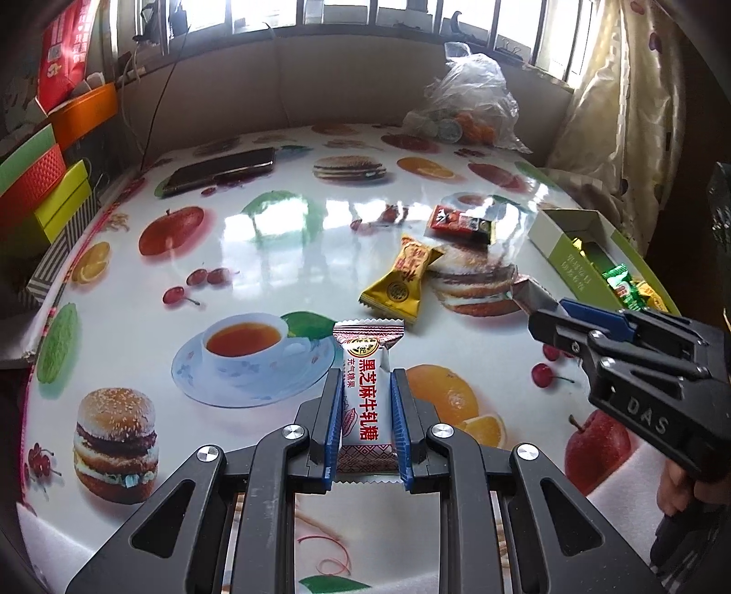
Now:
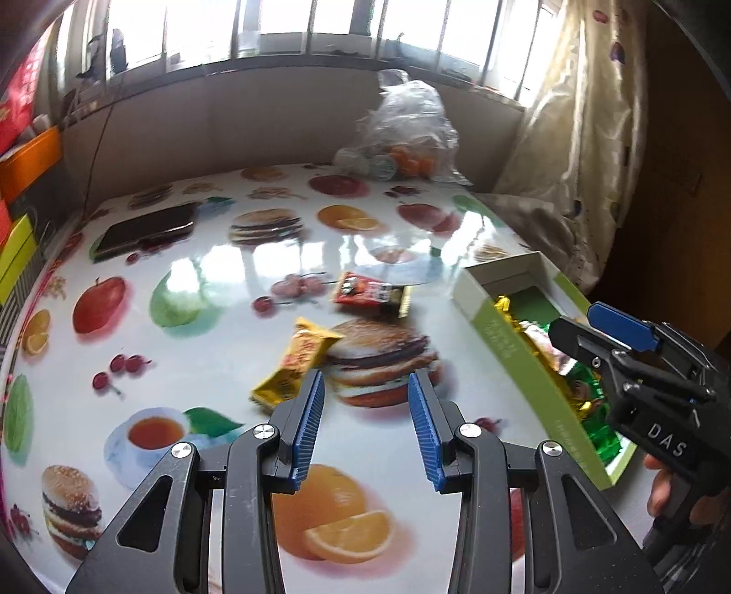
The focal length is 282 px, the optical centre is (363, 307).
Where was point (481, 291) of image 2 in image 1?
[559, 230]
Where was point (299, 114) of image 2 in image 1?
[367, 79]
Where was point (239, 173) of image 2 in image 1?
[309, 128]
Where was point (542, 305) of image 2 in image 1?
[601, 257]
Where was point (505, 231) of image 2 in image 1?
[565, 196]
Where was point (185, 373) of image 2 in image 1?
[282, 280]
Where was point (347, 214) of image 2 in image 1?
[425, 164]
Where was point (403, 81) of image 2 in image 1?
[468, 53]
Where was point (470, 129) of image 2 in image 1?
[524, 105]
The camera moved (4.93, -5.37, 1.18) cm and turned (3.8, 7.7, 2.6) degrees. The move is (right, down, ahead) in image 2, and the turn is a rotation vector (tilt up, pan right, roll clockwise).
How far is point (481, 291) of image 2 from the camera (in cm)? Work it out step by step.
Same point in image 1: (559, 230)
Lens distortion: too large to triangulate
Depth ~ 23.0 cm
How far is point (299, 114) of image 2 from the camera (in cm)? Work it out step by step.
Same point in image 1: (367, 79)
Lens distortion: too large to triangulate
Depth ~ 43.0 cm
